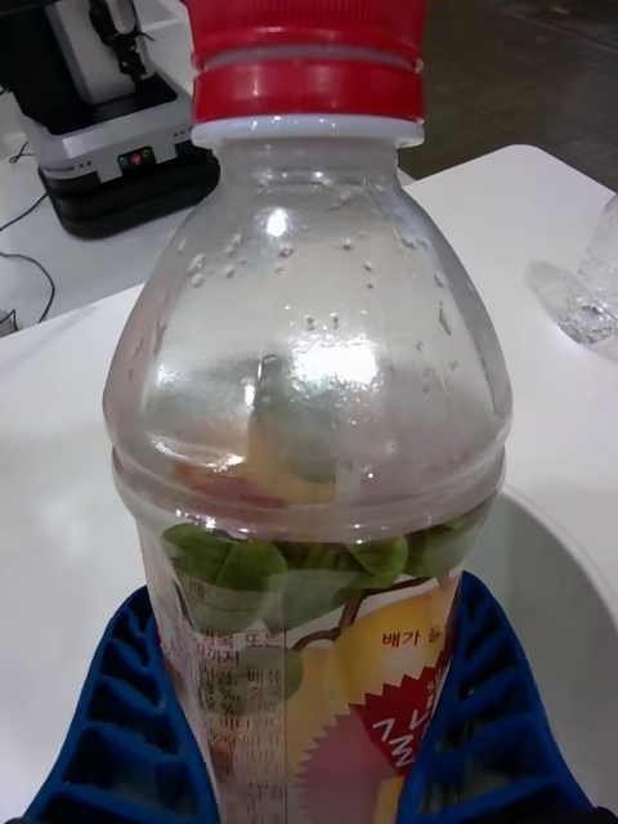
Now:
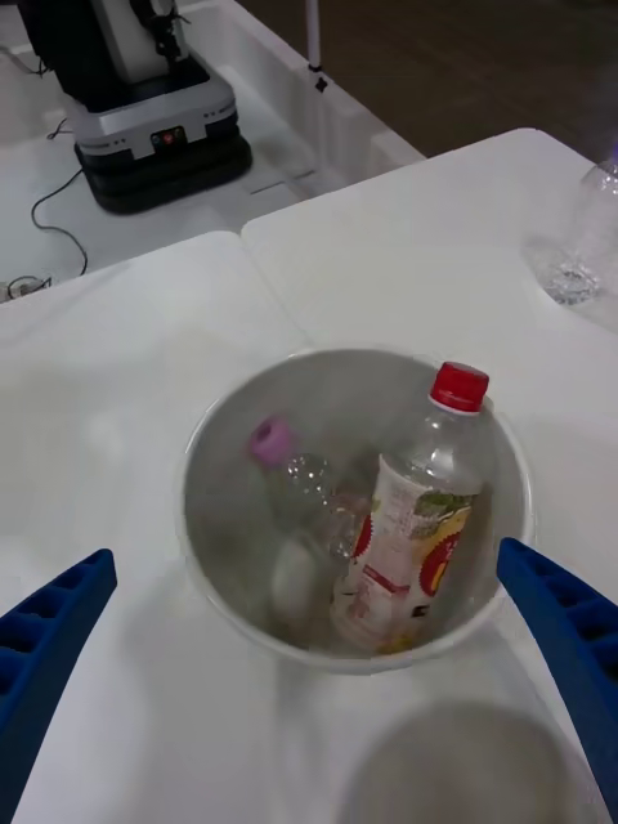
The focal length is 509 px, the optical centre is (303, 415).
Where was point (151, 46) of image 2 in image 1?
[114, 65]
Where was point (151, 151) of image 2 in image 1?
[118, 173]
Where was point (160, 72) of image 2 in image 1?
[124, 91]
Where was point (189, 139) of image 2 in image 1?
[158, 160]
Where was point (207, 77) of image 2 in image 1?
[175, 96]
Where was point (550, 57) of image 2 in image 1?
[520, 68]
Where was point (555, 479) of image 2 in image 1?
[598, 561]
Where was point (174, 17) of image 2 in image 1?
[137, 34]
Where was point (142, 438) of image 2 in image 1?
[107, 527]
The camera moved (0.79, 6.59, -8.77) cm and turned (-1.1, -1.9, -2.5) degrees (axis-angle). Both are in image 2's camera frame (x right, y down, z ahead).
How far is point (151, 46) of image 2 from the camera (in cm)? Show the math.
Same point in image 1: (114, 65)
Lens distortion: too large to triangulate
Depth by eye ≈ 191.5 cm
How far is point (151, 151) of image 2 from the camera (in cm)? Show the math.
Same point in image 1: (118, 173)
Lens distortion: small
Corrected for the turn = (118, 173) rotated by (1.1, 1.9, 2.5) degrees = (146, 156)
Disparity in x = 146 - 151 = -5 px, too small to triangulate
Depth by eye ≈ 205.8 cm
